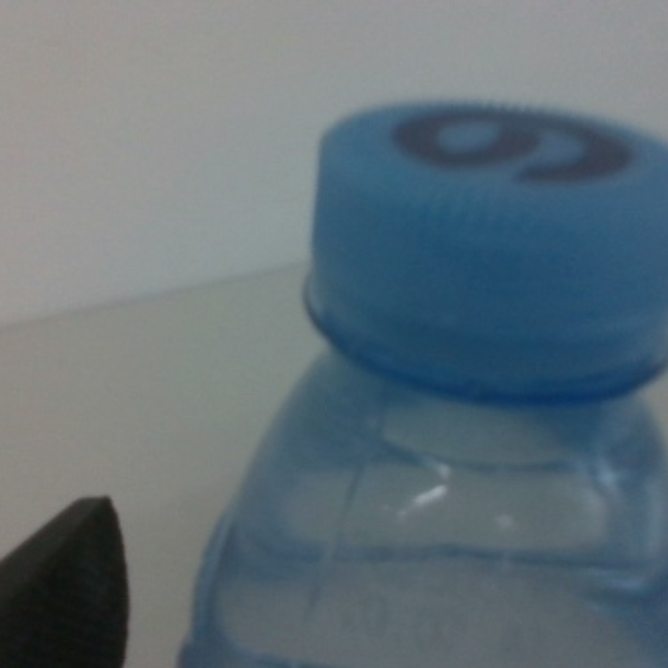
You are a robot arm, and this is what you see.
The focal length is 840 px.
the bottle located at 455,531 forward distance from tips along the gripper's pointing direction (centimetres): 13.4
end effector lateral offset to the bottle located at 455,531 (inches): right by 1.1
